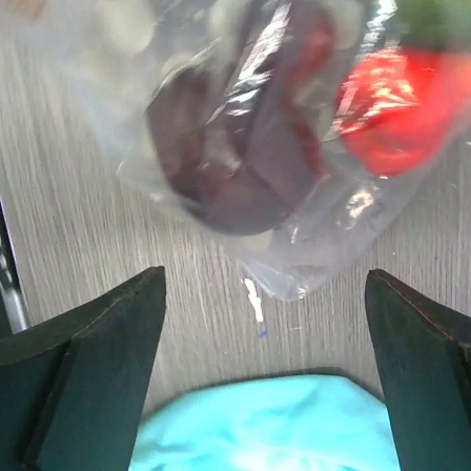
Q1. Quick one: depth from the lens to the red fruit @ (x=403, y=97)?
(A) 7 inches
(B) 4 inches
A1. (A)

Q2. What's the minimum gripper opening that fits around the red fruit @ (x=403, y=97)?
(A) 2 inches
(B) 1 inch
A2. (A)

